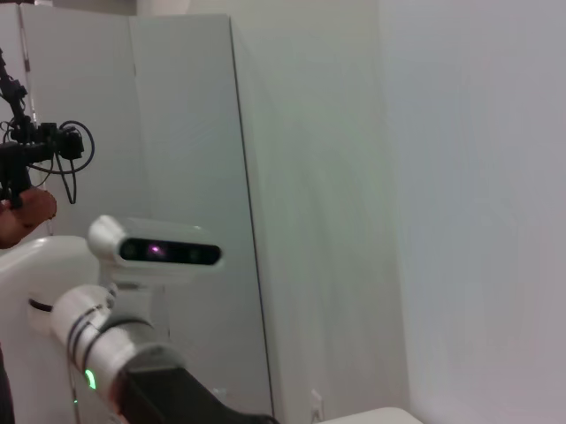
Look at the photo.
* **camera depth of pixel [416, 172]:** 0.7 m.
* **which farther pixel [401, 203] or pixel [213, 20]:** Pixel [213, 20].
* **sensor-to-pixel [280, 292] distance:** 1.8 m.
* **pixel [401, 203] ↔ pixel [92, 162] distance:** 1.4 m.
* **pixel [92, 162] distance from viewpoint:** 1.8 m.
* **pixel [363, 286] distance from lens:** 1.3 m.
